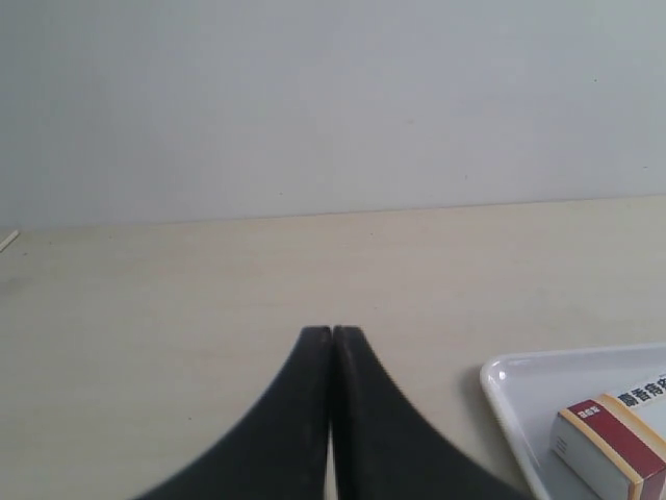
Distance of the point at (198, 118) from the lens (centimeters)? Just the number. 62.3
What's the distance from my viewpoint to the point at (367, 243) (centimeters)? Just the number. 62.0
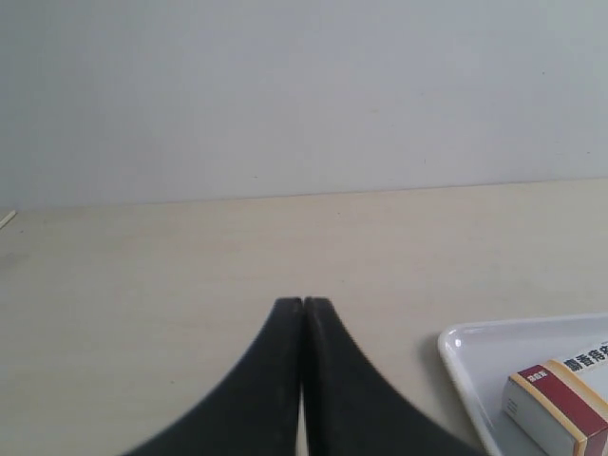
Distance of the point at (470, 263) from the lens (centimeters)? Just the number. 51.6
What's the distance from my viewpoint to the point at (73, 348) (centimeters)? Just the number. 42.7
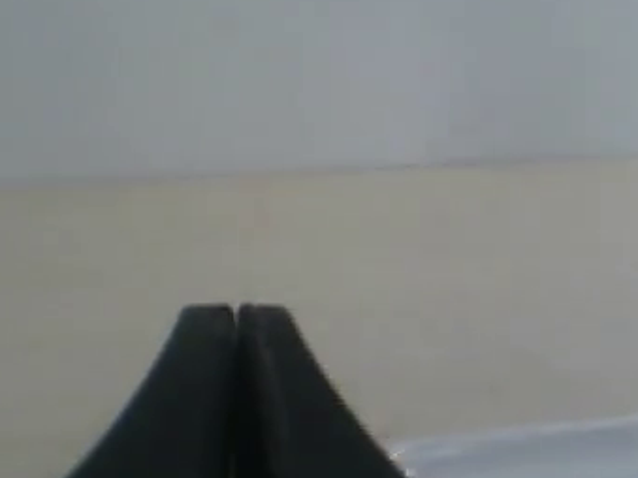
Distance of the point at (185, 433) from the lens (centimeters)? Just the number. 8.6
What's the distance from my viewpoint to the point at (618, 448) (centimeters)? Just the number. 46.8
